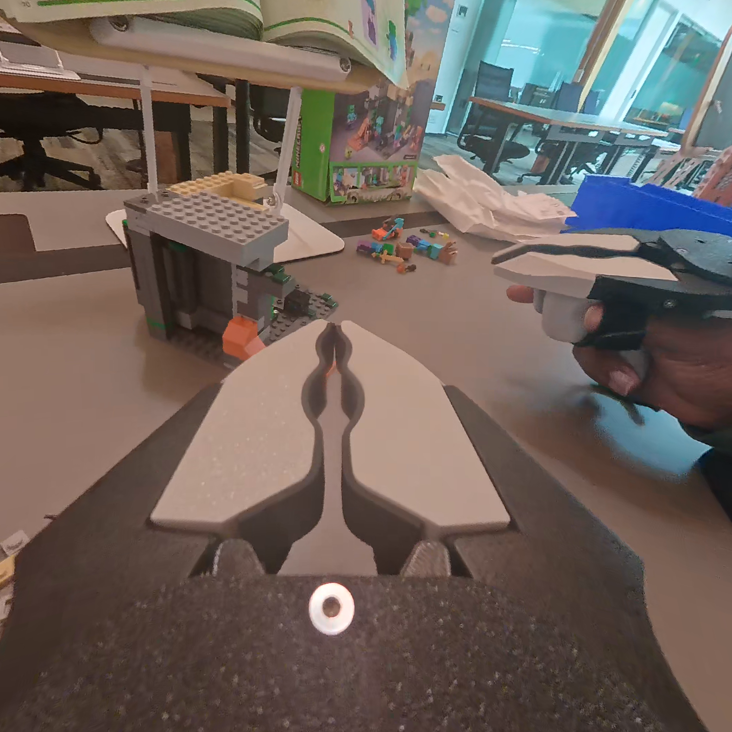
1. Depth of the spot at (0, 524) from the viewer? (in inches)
Estimated at 6.0 inches.
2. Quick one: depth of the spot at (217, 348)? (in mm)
About 258 millimeters from the camera.
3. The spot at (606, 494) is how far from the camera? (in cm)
Close to 24.7 centimeters.
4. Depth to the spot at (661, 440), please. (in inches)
The spot at (661, 440) sits about 11.8 inches away.
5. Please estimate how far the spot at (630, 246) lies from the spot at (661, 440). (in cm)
They're about 14.9 centimeters apart.
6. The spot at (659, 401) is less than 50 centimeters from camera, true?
yep
